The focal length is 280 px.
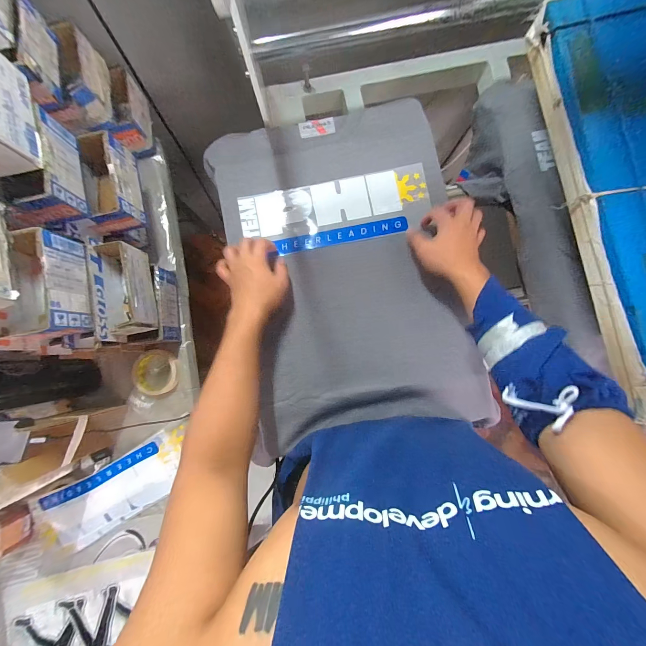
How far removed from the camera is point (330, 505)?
0.24m

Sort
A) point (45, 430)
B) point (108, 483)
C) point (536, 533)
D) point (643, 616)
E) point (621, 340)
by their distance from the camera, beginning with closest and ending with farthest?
point (643, 616) → point (536, 533) → point (621, 340) → point (45, 430) → point (108, 483)

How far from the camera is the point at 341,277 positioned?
49.2cm

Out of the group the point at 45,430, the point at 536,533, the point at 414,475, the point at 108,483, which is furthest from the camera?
the point at 108,483

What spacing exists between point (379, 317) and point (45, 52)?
0.72m

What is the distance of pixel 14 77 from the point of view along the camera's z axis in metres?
0.41

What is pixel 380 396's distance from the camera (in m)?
0.48

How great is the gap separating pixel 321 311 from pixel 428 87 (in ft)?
2.36

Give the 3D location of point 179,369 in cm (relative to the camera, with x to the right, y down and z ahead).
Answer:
(-31.7, 10.2, 62.2)

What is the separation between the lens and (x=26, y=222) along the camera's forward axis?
0.46 m

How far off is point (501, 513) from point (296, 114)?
81.6 centimetres

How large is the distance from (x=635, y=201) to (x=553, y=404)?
0.30 m

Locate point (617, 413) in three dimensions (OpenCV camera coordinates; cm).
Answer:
(28.8, 8.9, 27.5)

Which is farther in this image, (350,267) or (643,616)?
(350,267)

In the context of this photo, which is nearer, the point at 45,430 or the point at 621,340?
the point at 621,340

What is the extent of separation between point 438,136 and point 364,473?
1196 millimetres

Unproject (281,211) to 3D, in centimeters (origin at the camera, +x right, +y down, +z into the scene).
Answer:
(-7.5, -20.3, 51.1)

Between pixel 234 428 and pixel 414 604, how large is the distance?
0.25m

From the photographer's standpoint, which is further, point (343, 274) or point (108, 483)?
point (108, 483)

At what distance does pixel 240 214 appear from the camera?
0.51m

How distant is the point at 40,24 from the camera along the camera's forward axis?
0.48m

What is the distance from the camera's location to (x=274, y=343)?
1.607 feet

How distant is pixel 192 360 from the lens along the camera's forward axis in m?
0.65
